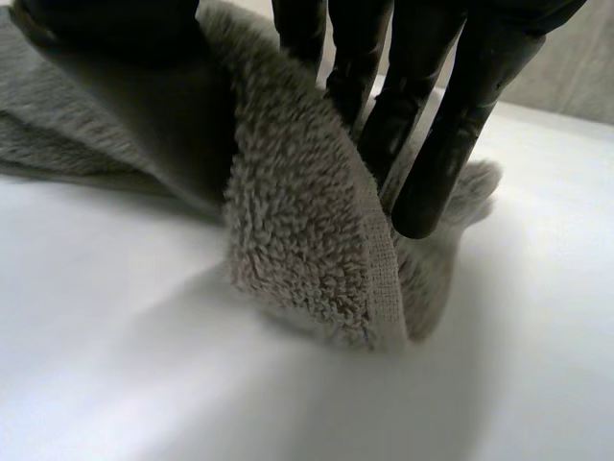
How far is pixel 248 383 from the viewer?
19.1 centimetres

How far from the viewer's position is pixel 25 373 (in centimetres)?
19.0

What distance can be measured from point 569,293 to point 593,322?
0.024 meters

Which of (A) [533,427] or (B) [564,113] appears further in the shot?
(B) [564,113]

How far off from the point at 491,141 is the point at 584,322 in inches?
10.33

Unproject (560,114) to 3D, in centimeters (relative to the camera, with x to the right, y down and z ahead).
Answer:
(36.5, -15.9, 53.1)

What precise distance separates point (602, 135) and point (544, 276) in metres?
0.325

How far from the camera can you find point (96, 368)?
193 mm

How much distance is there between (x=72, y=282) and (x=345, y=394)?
0.176 m

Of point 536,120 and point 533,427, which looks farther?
point 536,120

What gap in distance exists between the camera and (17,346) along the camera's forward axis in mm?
200

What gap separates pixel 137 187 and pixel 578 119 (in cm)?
56.7

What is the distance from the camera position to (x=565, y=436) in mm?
184

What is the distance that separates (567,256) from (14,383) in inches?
14.19

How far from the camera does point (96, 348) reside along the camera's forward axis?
0.660 feet

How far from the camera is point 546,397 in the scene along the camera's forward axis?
0.198 m

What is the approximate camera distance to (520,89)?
56.9cm

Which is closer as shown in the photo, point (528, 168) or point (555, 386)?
point (555, 386)

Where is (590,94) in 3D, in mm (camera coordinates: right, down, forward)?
(394, -182, 514)

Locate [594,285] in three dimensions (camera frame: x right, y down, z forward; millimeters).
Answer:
(202, 41, 260)

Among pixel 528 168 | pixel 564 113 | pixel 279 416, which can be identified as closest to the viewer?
pixel 279 416

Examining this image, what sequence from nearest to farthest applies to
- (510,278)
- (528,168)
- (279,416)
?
(279,416) < (510,278) < (528,168)

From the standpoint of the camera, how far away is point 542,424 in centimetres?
18.7
